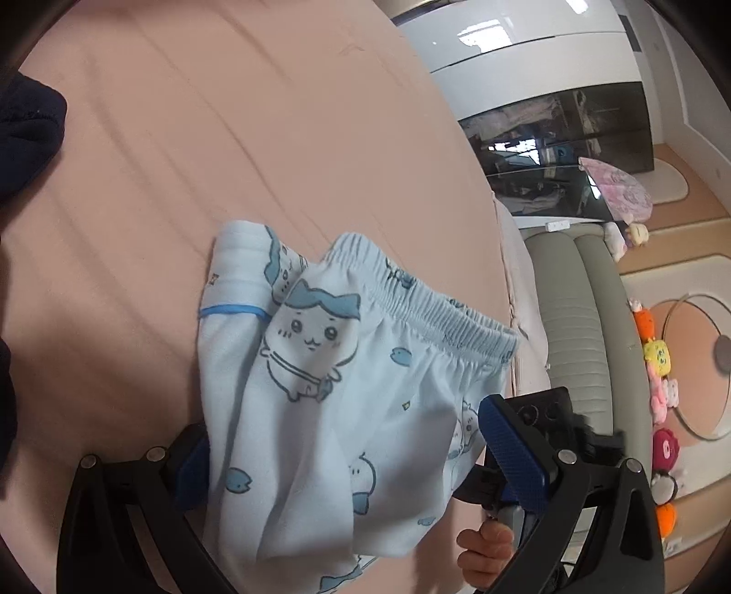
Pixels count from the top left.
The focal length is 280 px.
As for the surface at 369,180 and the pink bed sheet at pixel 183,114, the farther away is the surface at 369,180.
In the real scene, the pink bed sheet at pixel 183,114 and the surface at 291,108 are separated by eight centimetres, point to point.
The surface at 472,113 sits one hundred thirty-two centimetres from the camera.
